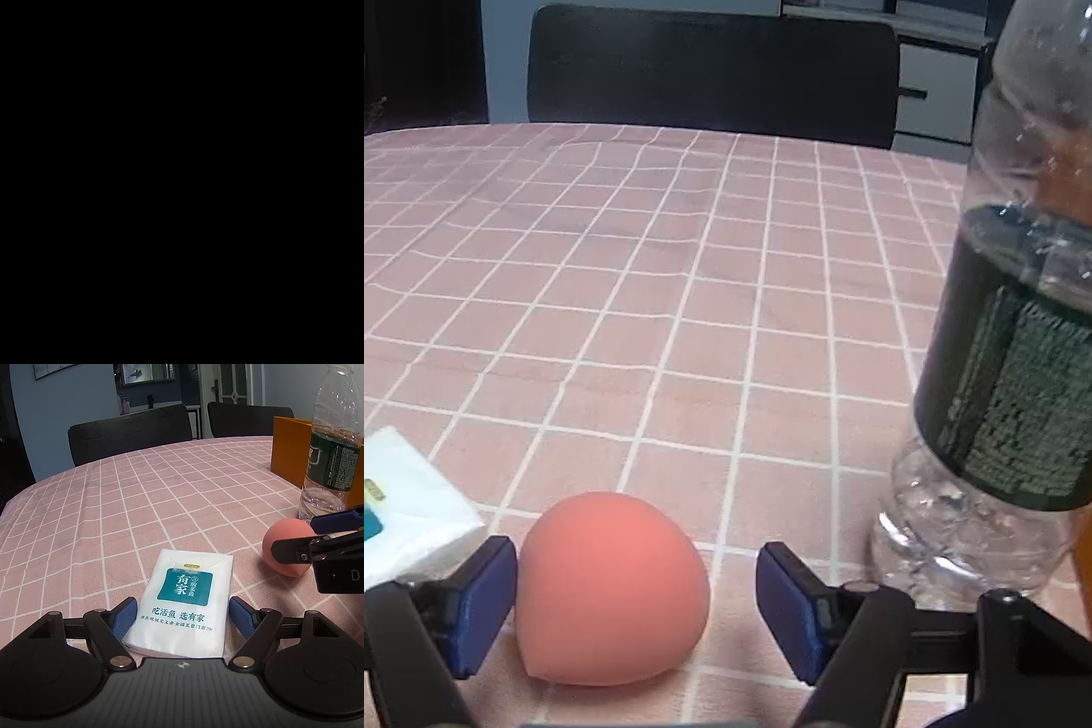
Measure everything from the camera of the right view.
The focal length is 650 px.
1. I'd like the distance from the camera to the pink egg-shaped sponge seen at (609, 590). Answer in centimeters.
12.6 cm
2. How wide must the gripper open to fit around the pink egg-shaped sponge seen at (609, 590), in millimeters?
41 mm
